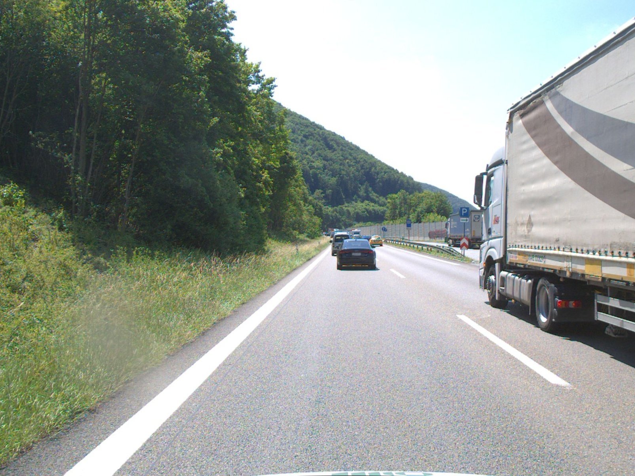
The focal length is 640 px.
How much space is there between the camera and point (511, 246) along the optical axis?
1277 cm

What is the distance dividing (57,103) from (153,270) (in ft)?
62.1

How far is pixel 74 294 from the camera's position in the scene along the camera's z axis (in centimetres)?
1325

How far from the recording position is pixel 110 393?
6.21 metres

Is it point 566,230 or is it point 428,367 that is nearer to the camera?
point 428,367

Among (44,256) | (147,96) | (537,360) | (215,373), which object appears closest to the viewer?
(215,373)

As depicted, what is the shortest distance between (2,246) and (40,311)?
521 cm

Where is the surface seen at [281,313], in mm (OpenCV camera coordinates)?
(-721, 1445, 12843)

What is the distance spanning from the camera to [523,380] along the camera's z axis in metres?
6.84

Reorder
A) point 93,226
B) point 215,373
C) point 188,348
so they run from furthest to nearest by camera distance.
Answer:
point 93,226 → point 188,348 → point 215,373

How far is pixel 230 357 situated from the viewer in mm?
8285

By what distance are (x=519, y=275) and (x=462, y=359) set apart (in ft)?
15.7

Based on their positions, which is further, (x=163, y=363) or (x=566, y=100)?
(x=566, y=100)

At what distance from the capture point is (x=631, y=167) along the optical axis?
7.61m

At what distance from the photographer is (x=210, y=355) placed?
8.39 m

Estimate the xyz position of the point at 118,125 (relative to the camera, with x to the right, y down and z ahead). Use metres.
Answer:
(-8.61, -4.66, 28.24)

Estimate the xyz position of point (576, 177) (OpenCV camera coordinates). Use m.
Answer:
(3.82, -0.85, 9.26)

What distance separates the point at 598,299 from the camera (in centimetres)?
956

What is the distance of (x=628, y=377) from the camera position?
7080 millimetres

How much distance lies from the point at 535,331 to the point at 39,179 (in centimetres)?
2513

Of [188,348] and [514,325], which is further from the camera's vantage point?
[514,325]

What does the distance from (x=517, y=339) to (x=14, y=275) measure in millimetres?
9110

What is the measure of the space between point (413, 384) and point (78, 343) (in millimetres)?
3957
